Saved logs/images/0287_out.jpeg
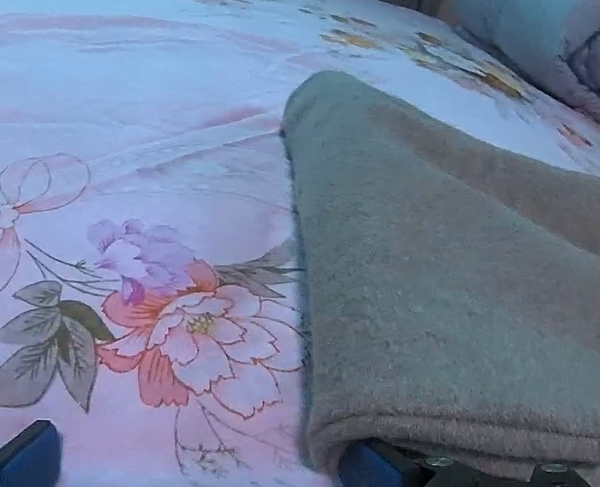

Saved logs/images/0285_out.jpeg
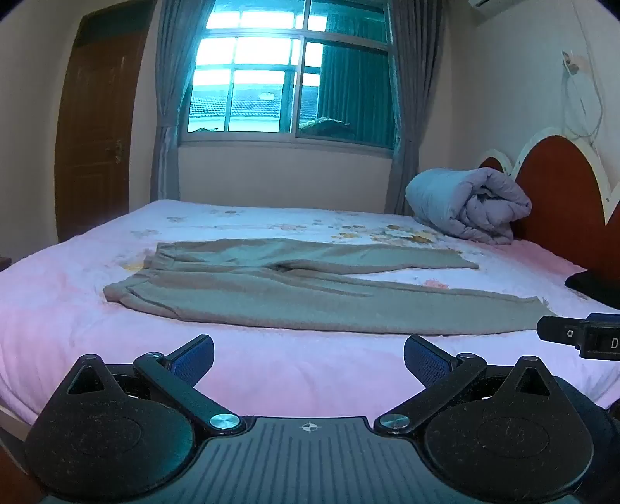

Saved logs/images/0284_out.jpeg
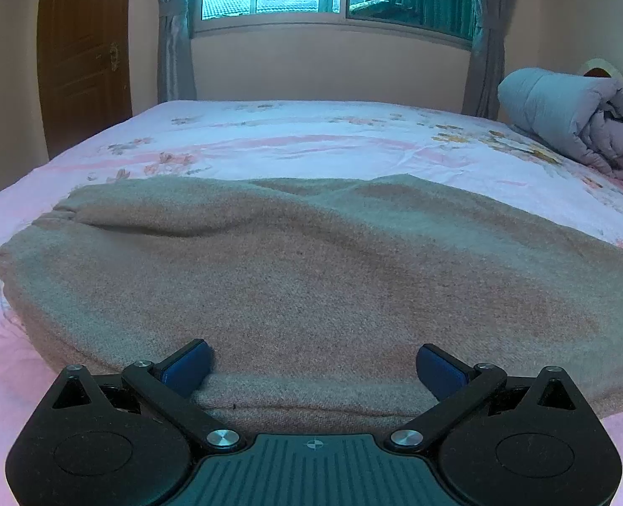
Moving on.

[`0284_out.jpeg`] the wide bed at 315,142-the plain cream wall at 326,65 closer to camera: the wide bed
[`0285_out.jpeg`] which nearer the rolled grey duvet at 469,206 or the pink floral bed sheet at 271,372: the pink floral bed sheet
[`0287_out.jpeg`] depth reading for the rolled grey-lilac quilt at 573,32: 89.7 cm
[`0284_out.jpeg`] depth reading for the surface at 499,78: 134.7 cm
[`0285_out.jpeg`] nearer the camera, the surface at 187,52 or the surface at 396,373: the surface at 396,373
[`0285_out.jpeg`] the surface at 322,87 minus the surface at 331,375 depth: 158.0 cm
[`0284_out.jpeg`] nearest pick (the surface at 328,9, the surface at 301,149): the surface at 301,149
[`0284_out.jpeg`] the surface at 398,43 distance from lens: 139.8 cm
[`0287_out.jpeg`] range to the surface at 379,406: 13.1 cm
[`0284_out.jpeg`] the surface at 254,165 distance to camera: 39.5 cm
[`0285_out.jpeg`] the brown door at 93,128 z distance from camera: 159.0 cm
